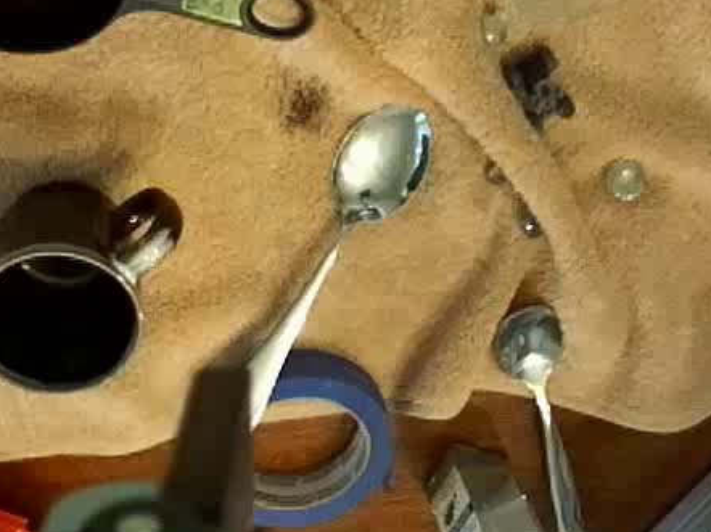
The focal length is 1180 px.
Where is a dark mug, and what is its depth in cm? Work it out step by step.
Location: (78, 248)
Endpoints: (22, 386), (100, 195)
Apparent size = sqrt((100 - 22)^2 + (386 - 195)^2) = 206 px
Actual size ≈ 9.4 cm
Distance = focal length * actual size / apparent size = 1180 * 9.4 / 206 = 53.8 cm
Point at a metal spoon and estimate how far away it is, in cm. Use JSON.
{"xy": [528, 336], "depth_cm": 63.1}
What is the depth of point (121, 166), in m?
0.566
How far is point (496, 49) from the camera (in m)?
0.560
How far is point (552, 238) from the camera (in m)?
0.602
